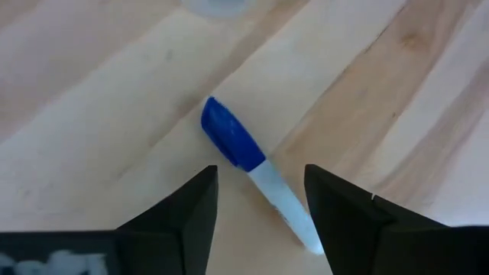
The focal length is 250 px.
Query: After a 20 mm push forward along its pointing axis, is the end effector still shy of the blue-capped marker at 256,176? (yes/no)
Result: no
